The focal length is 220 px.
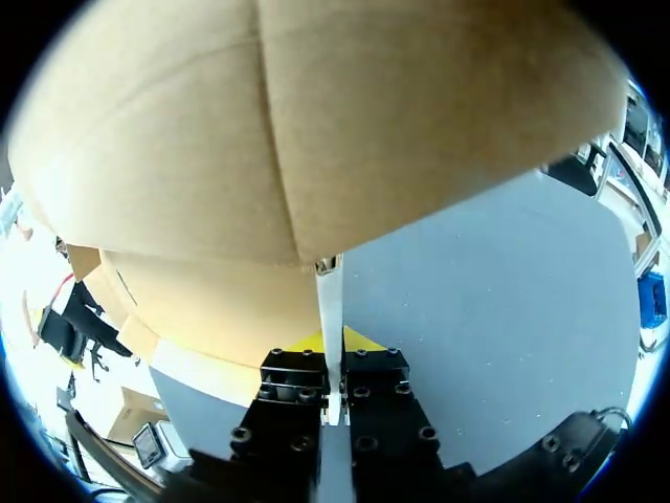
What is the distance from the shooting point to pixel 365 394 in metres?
0.061

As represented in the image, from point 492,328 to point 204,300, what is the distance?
0.806 ft

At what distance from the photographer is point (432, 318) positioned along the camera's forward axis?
0.198 meters

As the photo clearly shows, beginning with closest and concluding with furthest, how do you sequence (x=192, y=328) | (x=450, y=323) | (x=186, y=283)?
(x=186, y=283)
(x=192, y=328)
(x=450, y=323)

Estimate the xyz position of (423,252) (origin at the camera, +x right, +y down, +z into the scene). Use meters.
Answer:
(0.103, 0.000, 0.251)

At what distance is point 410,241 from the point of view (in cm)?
26.6

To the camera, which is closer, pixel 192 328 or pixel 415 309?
pixel 192 328

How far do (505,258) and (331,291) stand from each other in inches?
9.83

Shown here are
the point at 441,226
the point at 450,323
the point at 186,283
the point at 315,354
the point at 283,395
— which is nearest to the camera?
the point at 283,395

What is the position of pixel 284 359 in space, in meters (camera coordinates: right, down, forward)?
(-0.021, 0.043, 0.079)

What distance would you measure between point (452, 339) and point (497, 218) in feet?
0.616

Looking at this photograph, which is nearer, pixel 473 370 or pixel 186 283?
pixel 186 283

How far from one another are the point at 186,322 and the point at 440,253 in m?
0.268

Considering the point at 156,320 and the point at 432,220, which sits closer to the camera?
the point at 156,320

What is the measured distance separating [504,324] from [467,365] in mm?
58

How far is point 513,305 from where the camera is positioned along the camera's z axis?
0.174 m

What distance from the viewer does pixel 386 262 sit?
0.841 ft

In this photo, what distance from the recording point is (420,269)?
0.237m

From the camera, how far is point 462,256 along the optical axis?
9.09 inches

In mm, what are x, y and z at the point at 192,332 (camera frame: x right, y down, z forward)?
(-122, 68, 147)

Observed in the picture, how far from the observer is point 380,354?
0.275ft

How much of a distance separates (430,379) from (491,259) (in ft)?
0.509

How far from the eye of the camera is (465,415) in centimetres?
12.7
